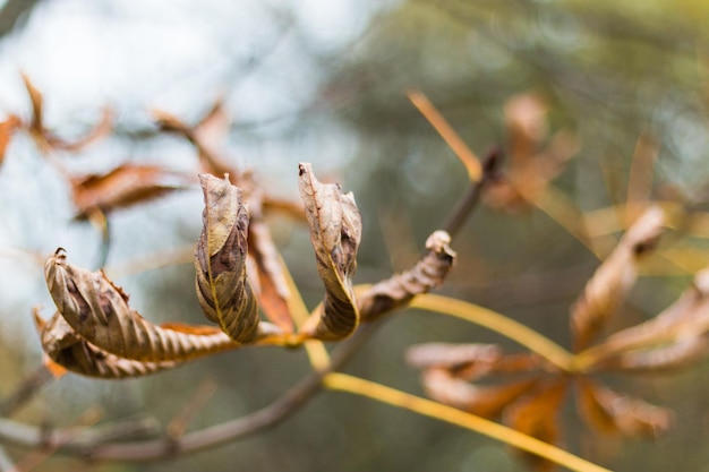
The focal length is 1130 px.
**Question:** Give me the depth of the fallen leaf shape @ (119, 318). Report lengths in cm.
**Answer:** 37.2

